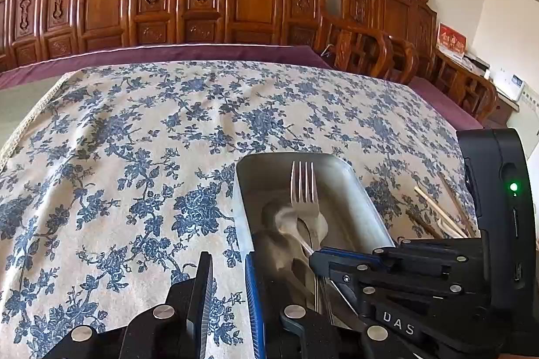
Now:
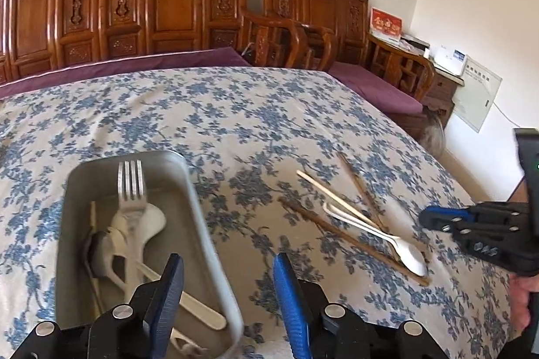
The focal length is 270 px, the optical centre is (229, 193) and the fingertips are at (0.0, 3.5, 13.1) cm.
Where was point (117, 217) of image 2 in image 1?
[281, 217]
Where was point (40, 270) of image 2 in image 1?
[190, 269]
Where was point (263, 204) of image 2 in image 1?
[396, 215]
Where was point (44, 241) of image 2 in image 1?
[189, 236]
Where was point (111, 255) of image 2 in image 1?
[289, 258]
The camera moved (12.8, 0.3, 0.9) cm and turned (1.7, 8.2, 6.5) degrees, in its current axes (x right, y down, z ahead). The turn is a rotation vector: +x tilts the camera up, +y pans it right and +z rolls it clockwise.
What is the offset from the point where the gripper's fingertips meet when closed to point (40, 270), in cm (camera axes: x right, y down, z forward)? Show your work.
In image 1: (190, 269)
Lens distortion: too large to triangulate
Estimated depth ≈ 21.0 cm
Right of the camera ≈ -18.6 cm
Down from the camera ≈ 7.5 cm
From the fingertips = (right, down, depth) − fingertips = (-18.6, 7.5, 21.0) − (0.0, 3.5, 13.1) = (-18.6, 4.0, 7.9) cm
Between the fingers? no
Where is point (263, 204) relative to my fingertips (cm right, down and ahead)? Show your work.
In image 1: (396, 215)
Lens distortion: too large to triangulate
Estimated depth ≈ 30.6 cm
Right of the camera = (x − centre x) × depth ÷ focal length = (263 − 229) × 30.6 ÷ 270 = 3.9 cm
Down from the camera = (y − centre y) × depth ÷ focal length = (204 − 193) × 30.6 ÷ 270 = 1.2 cm
From the fingertips = (right, down, depth) − fingertips = (3.9, 1.2, 30.6) − (0.0, 3.5, 13.1) = (3.9, -2.3, 17.5) cm
Between the fingers? no
